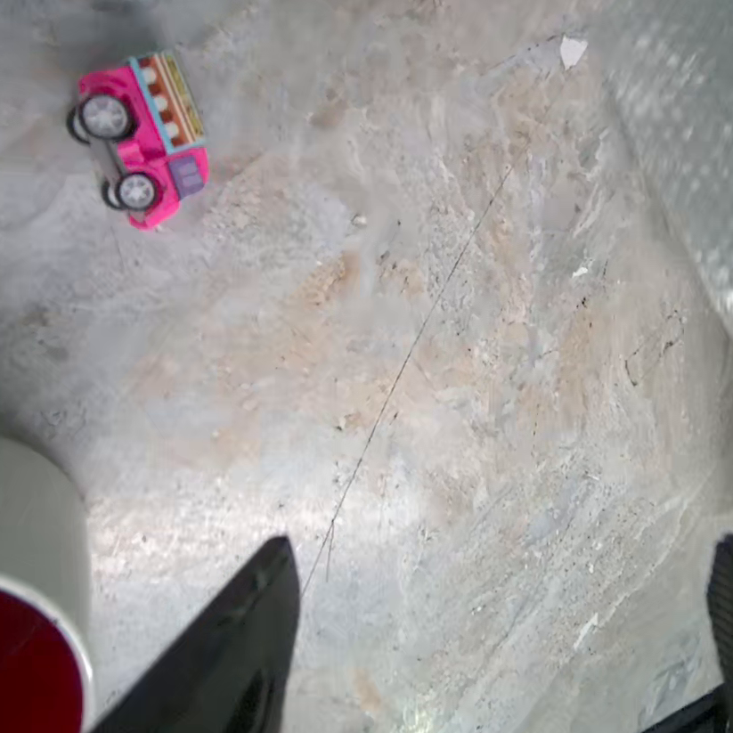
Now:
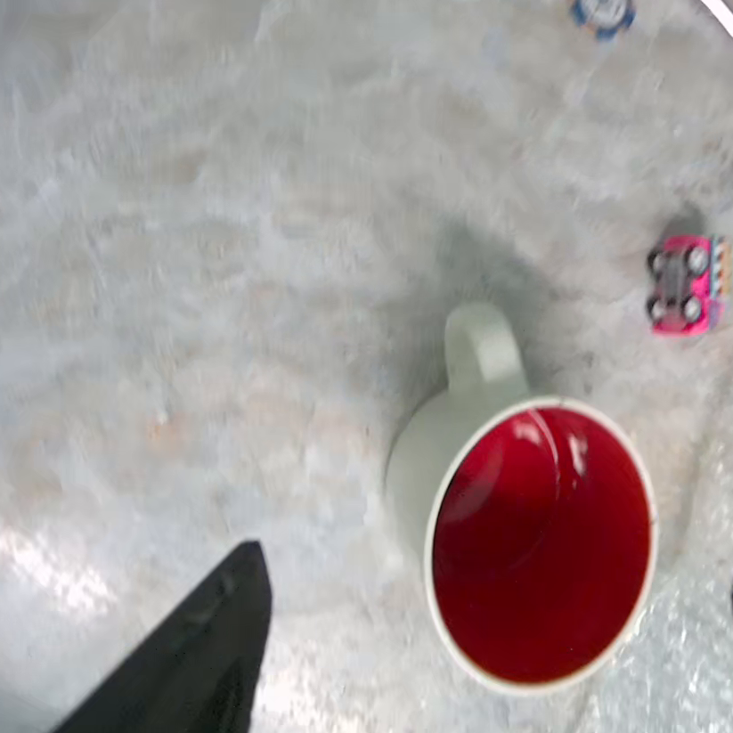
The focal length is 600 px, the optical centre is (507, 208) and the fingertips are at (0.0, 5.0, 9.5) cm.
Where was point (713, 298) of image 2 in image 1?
[174, 153]
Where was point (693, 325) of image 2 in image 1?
[154, 206]
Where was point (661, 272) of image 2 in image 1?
[88, 140]
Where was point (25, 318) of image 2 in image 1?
out of view
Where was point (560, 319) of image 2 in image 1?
out of view
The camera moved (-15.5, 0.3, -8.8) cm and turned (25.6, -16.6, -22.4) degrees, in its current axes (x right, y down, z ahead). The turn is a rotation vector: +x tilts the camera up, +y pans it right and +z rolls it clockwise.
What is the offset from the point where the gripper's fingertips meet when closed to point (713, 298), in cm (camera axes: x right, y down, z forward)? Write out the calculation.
Same point in image 1: (174, 153)
Lens distortion: small
With the camera's turn undone = (174, 153) rotated by (-25.6, 16.6, 22.4) degrees = (360, 332)
Disparity in x = 360 − 713 = -353 px
Pixels from centre = 360 − 507 = -147 px
Depth = (focal length × move right − pixels from centre × move ahead) ÷ disparity = (600 × (-15.5) − (-147) × (-8.8)) ÷ (-353) = (-9300 − 1293.6) ÷ (-353) = -10593.6 ÷ (-353) = 30.0 cm
Right of the camera ≈ 10.3 cm
Down from the camera ≈ 4.2 cm
Offset = (right, down, depth) − fingertips = (10.3, 4.2, 30.0) − (0.0, 5.0, 9.5) = (10.3, -0.8, 20.5) cm
Between the fingers? no
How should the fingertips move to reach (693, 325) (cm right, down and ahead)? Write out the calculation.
Same point in image 1: (154, 206)
Lens distortion: small
With the camera's turn undone = (154, 206) rotated by (-25.6, 16.6, 22.4) degrees = (320, 370)
Disparity in x = 320 − 693 = -373 px
Pixels from centre = 320 − 507 = -187 px
Depth = (focal length × move right − pixels from centre × move ahead) ÷ disparity = (600 × (-15.5) − (-187) × (-8.8)) ÷ (-373) = (-9300 − 1645.6) ÷ (-373) = -10945.6 ÷ (-373) = 29.3 cm
Right of the camera ≈ 9.0 cm
Down from the camera ≈ 5.4 cm
Offset = (right, down, depth) − fingertips = (9.0, 5.4, 29.3) − (0.0, 5.0, 9.5) = (9.0, 0.4, 19.8) cm
Between the fingers? no
